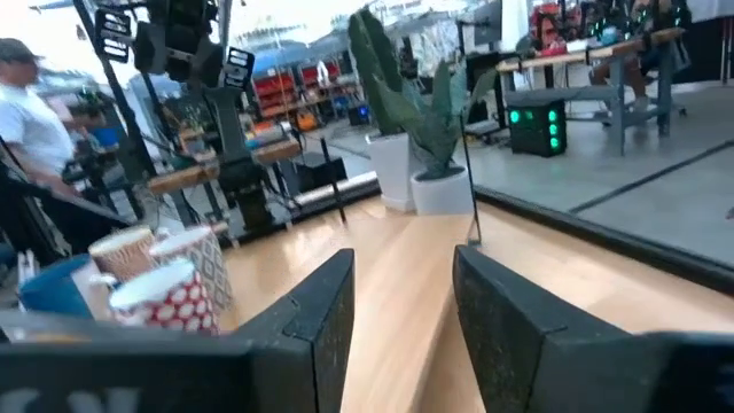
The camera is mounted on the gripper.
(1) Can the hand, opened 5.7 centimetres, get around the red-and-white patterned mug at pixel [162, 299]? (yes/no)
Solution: no
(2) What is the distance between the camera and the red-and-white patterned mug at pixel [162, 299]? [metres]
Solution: about 0.343 metres
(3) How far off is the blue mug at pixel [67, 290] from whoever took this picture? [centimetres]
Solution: about 48.0 centimetres
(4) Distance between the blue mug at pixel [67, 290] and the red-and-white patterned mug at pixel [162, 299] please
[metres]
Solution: about 0.244 metres
